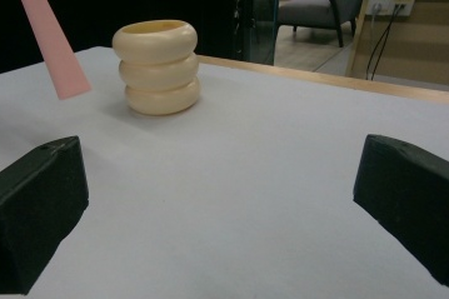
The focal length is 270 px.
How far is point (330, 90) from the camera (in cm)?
38.1
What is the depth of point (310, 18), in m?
3.02
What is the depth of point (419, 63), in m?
1.22
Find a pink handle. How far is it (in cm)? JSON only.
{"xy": [69, 79], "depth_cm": 24.1}
